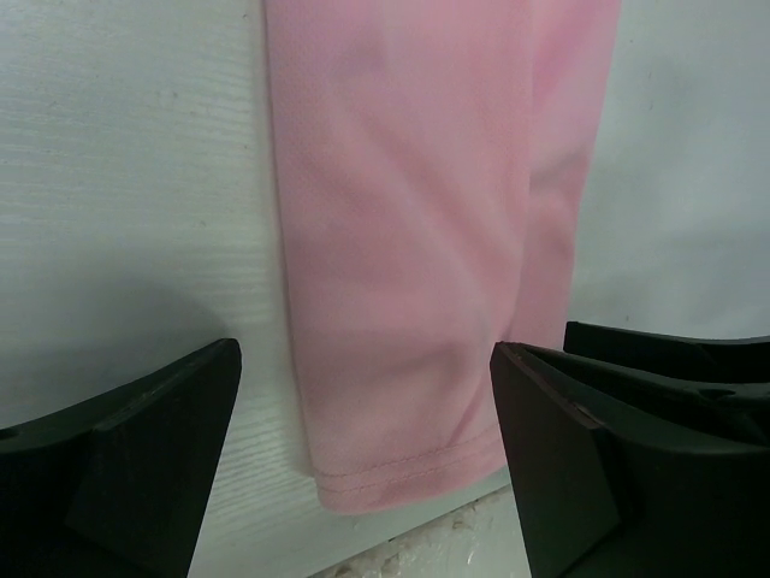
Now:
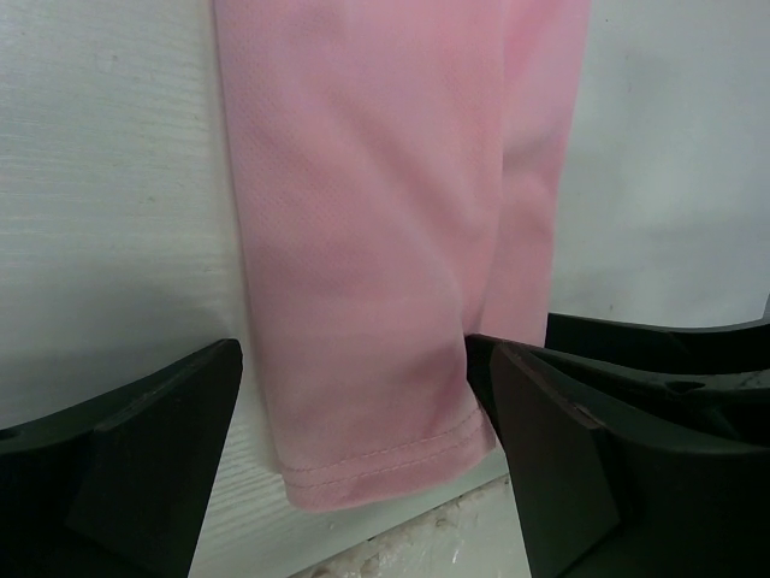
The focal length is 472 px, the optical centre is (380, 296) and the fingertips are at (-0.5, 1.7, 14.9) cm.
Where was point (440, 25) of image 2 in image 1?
[471, 55]
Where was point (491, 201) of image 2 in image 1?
[515, 220]
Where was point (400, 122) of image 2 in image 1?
[431, 148]
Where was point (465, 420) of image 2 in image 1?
[486, 430]
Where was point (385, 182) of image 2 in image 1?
[416, 204]
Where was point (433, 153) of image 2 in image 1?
[461, 176]
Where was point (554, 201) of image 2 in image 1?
[576, 217]
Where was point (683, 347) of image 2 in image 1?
[711, 358]
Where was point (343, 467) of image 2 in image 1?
[374, 474]
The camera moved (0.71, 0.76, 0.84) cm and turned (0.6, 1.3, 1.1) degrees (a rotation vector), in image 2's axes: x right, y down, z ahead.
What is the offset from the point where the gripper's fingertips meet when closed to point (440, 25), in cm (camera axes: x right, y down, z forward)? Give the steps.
Match in image 1: (471, 55)
Lens distortion: small
Without the rotation = (471, 55) rotated by (-0.6, -1.3, -1.1) degrees = (455, 61)
Parallax in y = 61 - 25 = 36 px
Pixels from centre = 61 - 296 = -235 px
Depth = (focal length * move down - pixels from centre * move ahead) / parallax = (472 * 0.76 - (-235) * 0.84) / 36 = (358.72 - (-197.4)) / 36 = 556.12 / 36 = 15.4 cm
Right of the camera = (x - centre x) * depth / focal length = (440 - 380) * 15.4 / 472 = 2.0 cm
Down from the camera = (y - centre y) * depth / focal length = (25 - 296) * 15.4 / 472 = -8.8 cm
From the fingertips = (right, down, depth) - fingertips = (2.0, -8.8, 15.4) - (-0.5, 1.7, 14.9) = (2.5, -10.5, 0.5) cm
If I closed now, would that point be between the fingertips? no
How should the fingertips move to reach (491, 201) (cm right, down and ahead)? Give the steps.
Match in image 1: (515, 220)
Lens distortion: small
Without the rotation = (515, 220) rotated by (-0.6, -1.3, -1.1) degrees = (502, 223)
Parallax in y = 223 - 201 = 22 px
Pixels from centre = 223 - 296 = -73 px
Depth = (focal length * move down - pixels from centre * move ahead) / parallax = (472 * 0.76 - (-73) * 0.84) / 22 = (358.72 - (-61.32)) / 22 = 420.04 / 22 = 19.1 cm
Right of the camera = (x - centre x) * depth / focal length = (491 - 380) * 19.1 / 472 = 4.5 cm
Down from the camera = (y - centre y) * depth / focal length = (201 - 296) * 19.1 / 472 = -3.8 cm
From the fingertips = (right, down, depth) - fingertips = (4.5, -3.8, 19.1) - (-0.5, 1.7, 14.9) = (5.0, -5.5, 4.2) cm
If I closed now, would that point be between the fingertips? no
